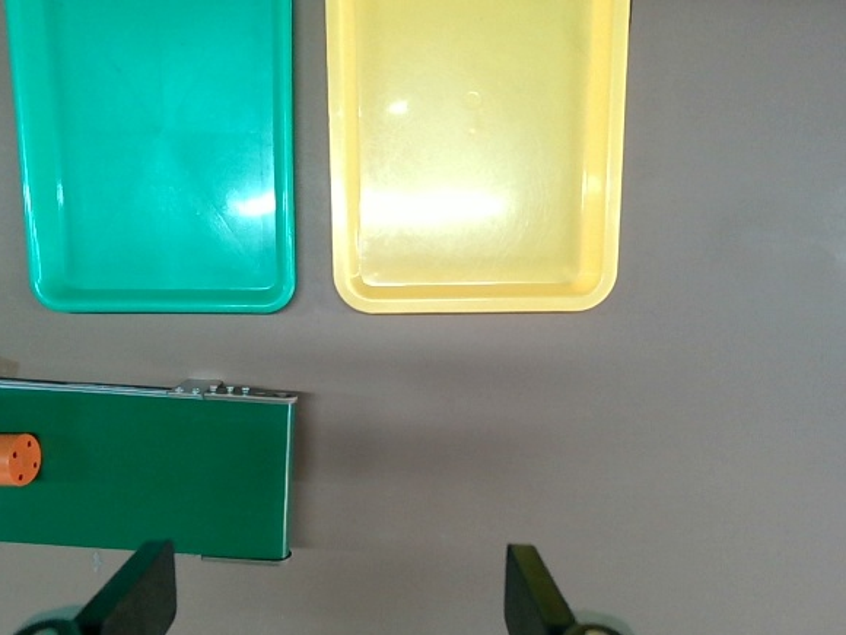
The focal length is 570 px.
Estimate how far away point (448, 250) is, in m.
0.549
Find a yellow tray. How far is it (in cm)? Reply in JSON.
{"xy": [477, 113], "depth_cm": 52.8}
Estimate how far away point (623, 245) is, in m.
0.545
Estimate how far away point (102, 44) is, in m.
0.522
